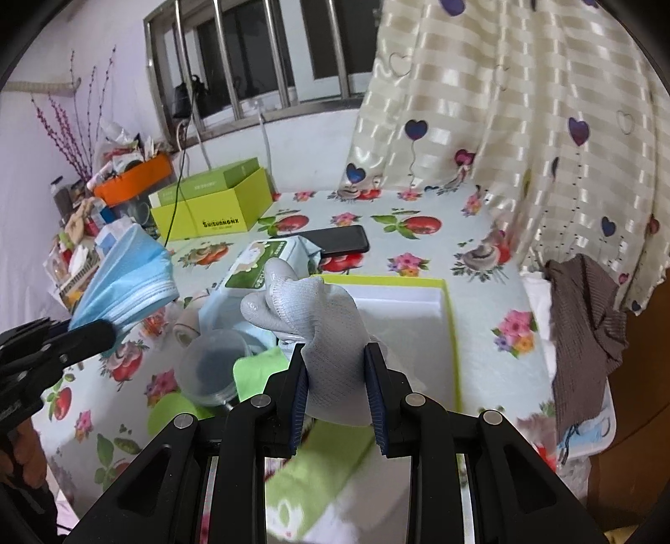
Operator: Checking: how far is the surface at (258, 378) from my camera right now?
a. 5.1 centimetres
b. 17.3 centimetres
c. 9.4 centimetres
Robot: b
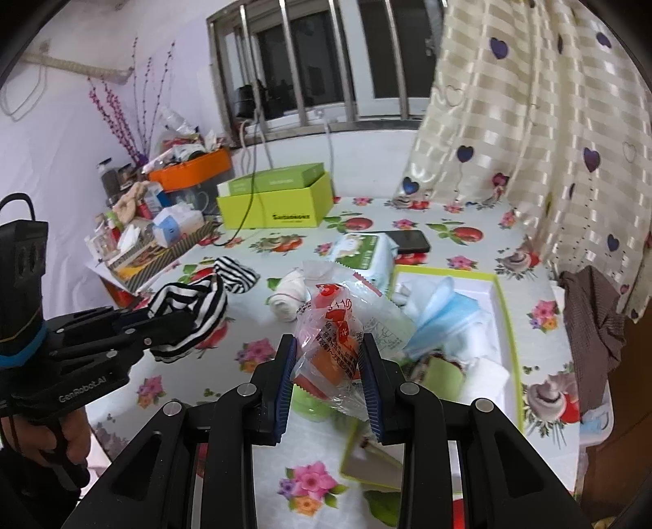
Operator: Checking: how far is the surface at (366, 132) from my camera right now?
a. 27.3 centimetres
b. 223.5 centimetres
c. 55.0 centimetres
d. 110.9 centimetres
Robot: c
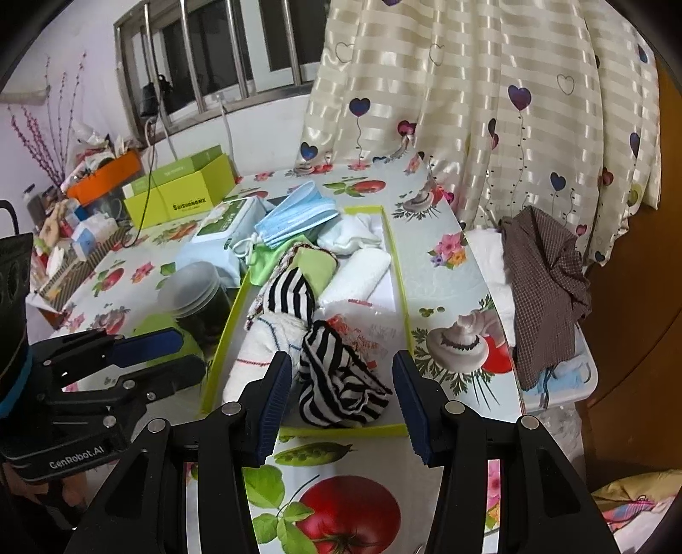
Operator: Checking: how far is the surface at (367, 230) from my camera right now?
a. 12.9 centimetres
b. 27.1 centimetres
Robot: b
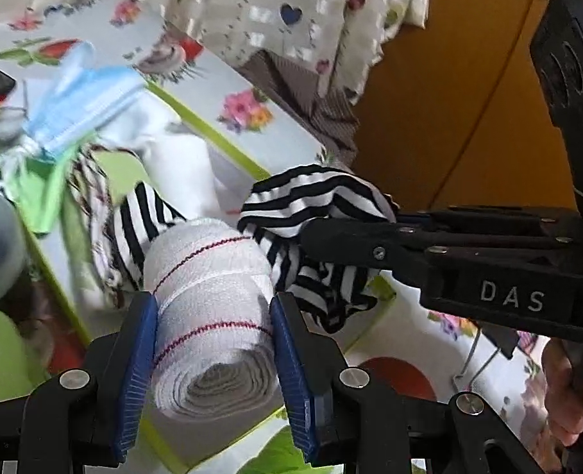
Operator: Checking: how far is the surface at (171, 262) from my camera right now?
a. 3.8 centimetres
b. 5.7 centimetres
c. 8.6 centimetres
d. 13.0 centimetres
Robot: d
